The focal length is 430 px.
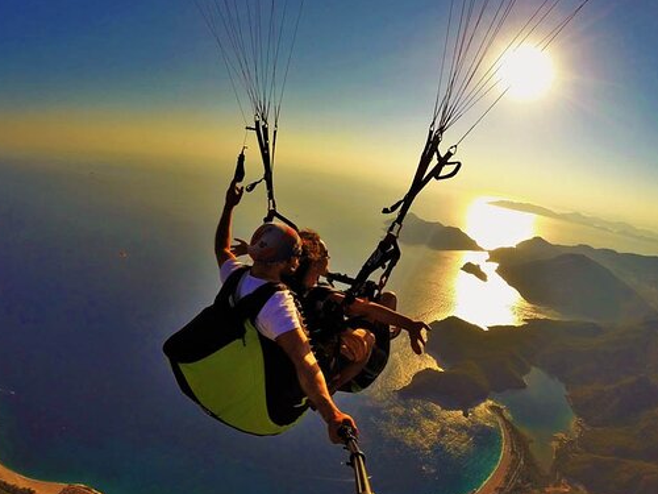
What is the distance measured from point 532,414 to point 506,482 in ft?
46.6

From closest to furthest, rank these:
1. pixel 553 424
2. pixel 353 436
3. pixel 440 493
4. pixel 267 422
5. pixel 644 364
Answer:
1. pixel 353 436
2. pixel 267 422
3. pixel 440 493
4. pixel 553 424
5. pixel 644 364

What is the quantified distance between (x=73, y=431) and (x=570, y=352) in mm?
58906

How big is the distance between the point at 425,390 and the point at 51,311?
59.5m

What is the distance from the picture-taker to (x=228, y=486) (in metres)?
33.9

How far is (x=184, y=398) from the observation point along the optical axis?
48.8 metres

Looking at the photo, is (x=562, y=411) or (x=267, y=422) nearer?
(x=267, y=422)

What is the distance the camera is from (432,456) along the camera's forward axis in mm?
37914

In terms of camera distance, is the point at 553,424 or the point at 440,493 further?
the point at 553,424

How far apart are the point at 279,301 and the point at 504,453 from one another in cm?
4501

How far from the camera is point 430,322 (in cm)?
7117

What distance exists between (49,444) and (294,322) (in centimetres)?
4482

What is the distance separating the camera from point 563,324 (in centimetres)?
6448

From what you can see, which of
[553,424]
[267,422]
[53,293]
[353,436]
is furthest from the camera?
[53,293]

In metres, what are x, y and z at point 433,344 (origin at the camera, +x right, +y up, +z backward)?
(14.14, -13.22, -57.40)

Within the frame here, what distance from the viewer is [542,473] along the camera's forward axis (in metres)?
36.4

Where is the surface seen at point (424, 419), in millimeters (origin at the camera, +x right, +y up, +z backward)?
(9551, -17276, -42533)

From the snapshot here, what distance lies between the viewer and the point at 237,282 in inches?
98.9

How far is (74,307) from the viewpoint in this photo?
7158 cm

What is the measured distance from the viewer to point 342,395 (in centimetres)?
5066

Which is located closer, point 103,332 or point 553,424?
point 553,424

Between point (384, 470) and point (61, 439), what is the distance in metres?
28.0

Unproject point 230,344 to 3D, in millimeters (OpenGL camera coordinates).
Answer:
(-557, -560, -2457)
